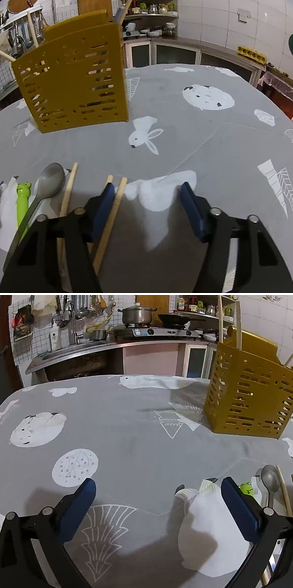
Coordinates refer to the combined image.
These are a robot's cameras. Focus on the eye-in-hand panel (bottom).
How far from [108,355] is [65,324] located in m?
0.562

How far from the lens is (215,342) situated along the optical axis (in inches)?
47.63

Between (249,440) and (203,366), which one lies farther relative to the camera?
(203,366)

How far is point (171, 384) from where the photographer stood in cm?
31.4

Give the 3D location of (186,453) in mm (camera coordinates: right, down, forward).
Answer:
(49, 15, 187)

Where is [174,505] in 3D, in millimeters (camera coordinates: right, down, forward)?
(27, 63, 140)

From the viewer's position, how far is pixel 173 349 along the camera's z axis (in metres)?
1.092

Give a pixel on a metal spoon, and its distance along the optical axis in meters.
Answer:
[270,479], 0.144 meters

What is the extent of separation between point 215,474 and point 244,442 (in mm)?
86

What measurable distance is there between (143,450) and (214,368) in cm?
17.2

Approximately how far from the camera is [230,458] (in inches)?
7.10

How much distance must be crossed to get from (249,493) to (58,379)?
3.409 ft

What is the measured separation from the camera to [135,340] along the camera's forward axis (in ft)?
2.877

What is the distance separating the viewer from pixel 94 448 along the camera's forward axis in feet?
0.624

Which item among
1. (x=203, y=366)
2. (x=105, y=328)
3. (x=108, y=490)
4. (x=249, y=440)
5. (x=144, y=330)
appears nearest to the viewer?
(x=108, y=490)

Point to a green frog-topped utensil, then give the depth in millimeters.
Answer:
(246,488), 139 millimeters

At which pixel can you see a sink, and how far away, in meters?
(76, 351), 0.696 meters

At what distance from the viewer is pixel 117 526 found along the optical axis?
12.4 centimetres

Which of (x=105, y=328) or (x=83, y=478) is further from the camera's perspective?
(x=105, y=328)

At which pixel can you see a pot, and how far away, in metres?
(136, 316), 0.869 metres

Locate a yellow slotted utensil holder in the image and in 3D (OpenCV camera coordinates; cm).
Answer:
(252, 403), at (15.0, -5.4, 17.3)

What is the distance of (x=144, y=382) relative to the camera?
1.036 ft
